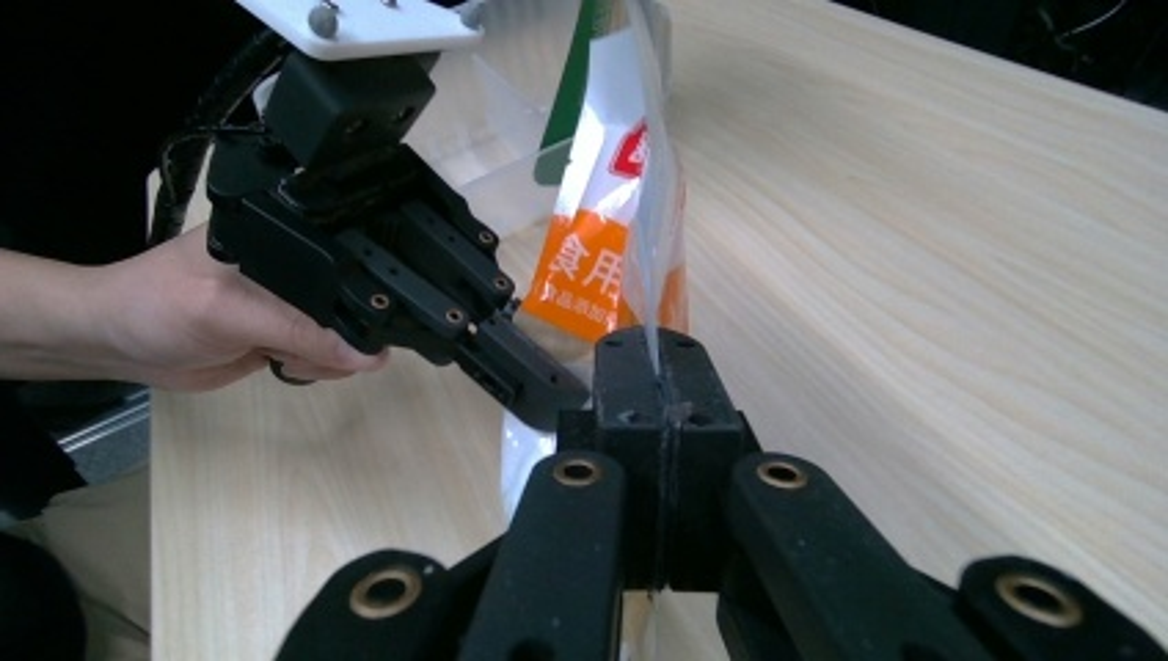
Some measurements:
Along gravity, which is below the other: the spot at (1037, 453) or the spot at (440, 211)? spot at (1037, 453)
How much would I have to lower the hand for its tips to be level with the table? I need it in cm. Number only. 14.4
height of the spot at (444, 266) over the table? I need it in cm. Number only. 9.7
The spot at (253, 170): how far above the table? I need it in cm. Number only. 14.6
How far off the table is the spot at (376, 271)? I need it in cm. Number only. 11.7
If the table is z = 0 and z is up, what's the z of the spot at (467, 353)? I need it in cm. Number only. 9.0
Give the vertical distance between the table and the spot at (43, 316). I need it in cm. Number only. 9.8
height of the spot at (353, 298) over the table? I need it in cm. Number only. 11.6
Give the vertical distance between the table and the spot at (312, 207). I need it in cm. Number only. 13.6
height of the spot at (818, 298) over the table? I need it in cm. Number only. 0.0
